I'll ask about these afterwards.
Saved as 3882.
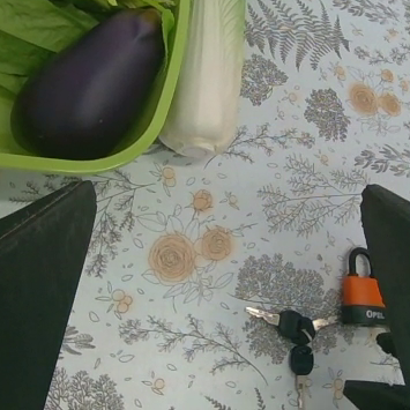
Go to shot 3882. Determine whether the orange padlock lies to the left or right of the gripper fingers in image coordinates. right
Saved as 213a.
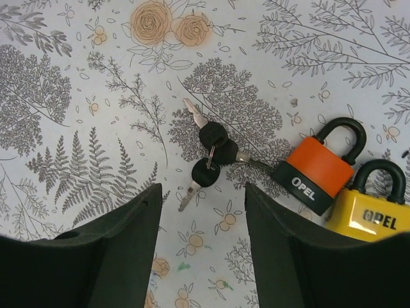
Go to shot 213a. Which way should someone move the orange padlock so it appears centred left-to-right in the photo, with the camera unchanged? left
